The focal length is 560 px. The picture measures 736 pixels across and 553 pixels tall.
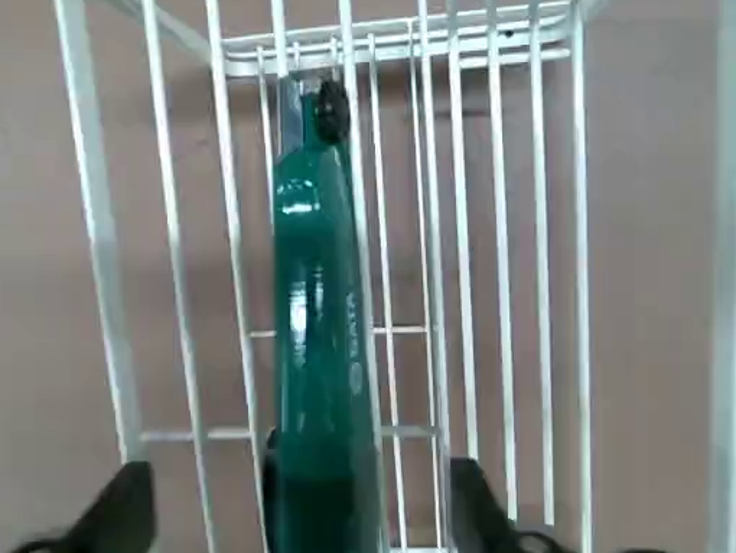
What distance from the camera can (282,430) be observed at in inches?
5.78

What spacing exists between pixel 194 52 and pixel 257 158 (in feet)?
0.220

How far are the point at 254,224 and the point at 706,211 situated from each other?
0.787 ft

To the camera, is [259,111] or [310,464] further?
[259,111]

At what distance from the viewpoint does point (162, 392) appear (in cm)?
33.3

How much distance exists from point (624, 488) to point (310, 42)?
0.302 meters

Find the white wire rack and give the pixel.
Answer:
(501, 214)

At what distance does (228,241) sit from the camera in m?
0.316

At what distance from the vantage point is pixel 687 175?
29.5cm

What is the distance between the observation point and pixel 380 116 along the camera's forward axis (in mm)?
299

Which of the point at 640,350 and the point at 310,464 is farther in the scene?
the point at 640,350

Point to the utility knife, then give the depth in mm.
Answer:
[313,355], 144 mm

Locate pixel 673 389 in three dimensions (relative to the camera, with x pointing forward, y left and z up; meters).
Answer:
(0.313, -0.166, -0.061)

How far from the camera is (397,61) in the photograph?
29.5cm

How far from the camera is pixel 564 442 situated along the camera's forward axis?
32.2 centimetres

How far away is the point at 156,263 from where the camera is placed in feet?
1.053

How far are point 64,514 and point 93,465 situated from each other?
1.67 inches

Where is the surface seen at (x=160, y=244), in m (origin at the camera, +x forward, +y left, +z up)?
(0.319, 0.121, 0.019)
